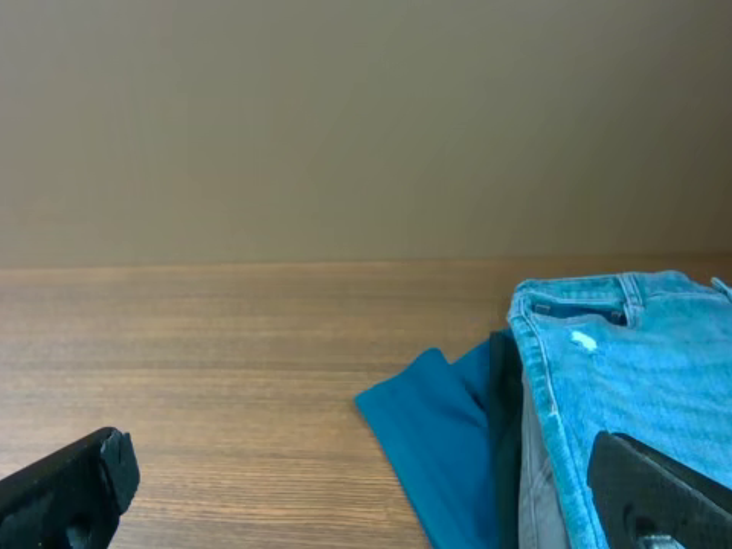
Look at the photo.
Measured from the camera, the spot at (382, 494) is 31.2 cm away.
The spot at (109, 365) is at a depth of 45.3 cm.
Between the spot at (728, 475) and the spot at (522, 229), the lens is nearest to the spot at (728, 475).
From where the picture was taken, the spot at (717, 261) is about 59.3 cm away.
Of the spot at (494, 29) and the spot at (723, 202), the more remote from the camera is the spot at (723, 202).
